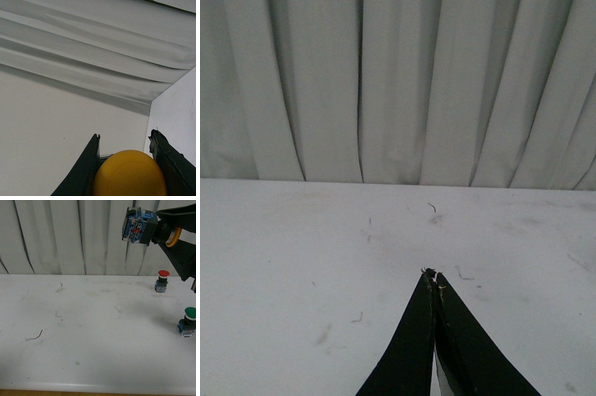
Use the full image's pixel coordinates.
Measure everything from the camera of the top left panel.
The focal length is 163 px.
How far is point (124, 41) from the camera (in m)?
0.51
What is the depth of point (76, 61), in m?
0.67
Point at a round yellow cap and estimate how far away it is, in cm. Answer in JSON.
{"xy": [130, 175], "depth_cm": 7.3}
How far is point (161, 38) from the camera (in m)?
0.47
